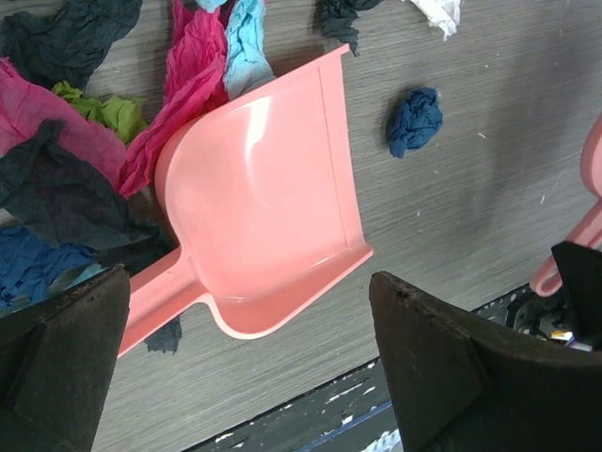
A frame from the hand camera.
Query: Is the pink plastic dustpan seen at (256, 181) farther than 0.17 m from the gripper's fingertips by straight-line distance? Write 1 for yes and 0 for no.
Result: 0
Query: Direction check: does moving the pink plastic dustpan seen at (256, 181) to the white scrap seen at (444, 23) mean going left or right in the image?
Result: Right.
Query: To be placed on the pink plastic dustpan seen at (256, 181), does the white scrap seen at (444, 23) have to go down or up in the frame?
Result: Down.
